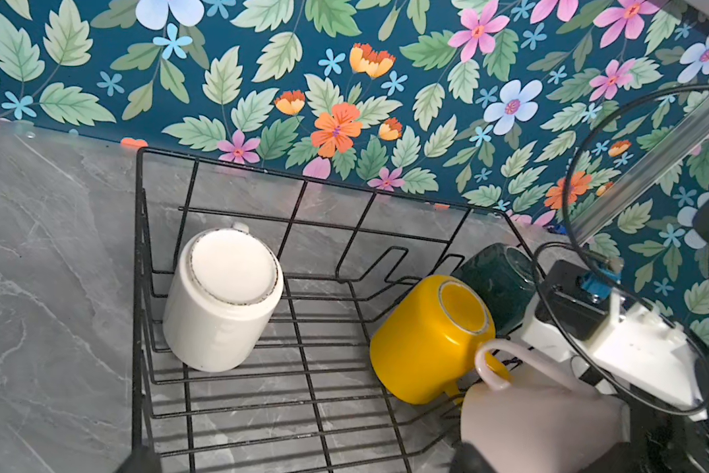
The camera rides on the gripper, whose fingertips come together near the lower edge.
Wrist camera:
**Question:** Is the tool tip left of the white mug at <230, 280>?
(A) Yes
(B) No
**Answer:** (B) No

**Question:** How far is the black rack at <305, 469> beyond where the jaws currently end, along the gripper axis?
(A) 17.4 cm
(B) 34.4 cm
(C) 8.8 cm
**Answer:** (A) 17.4 cm

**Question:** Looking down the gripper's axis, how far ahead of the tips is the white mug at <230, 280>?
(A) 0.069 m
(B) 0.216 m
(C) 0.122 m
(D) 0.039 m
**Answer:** (B) 0.216 m

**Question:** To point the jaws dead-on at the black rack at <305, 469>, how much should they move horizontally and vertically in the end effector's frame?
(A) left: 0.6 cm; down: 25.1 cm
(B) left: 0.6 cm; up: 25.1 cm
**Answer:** (A) left: 0.6 cm; down: 25.1 cm

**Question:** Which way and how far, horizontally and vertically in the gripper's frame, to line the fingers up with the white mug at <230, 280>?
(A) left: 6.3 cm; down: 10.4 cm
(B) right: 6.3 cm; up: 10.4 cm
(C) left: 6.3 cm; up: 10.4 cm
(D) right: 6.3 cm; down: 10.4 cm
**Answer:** (A) left: 6.3 cm; down: 10.4 cm

